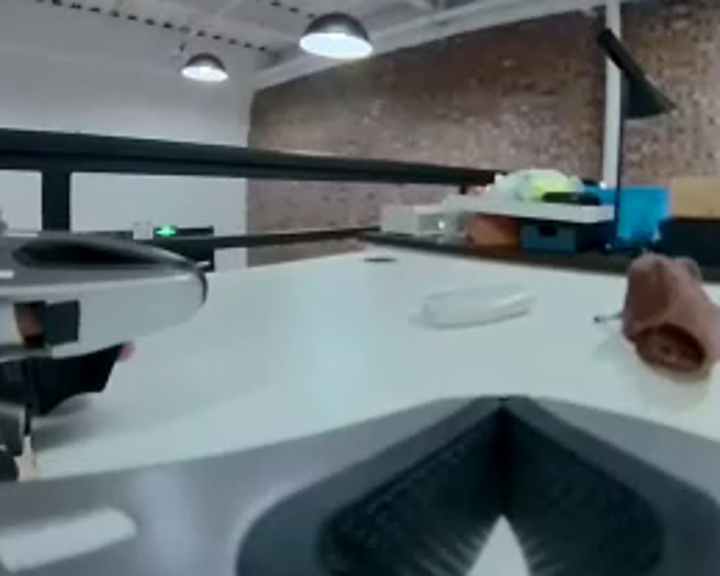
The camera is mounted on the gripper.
Relative to the camera, the surface at (373,98) sits at a depth of 4.4 m.
Depth-wise, of the surface at (576,104) and the surface at (454,179), the nearer is the surface at (454,179).
The camera is separated from the surface at (485,165) by 3.4 m.
The camera is separated from the surface at (168,62) by 5.2 m.
Comparing how far the surface at (543,276) and the surface at (176,12) are from the camera, the nearer is the surface at (543,276).
The estimated distance from the surface at (168,62) to the surface at (176,12) is 0.7 m.
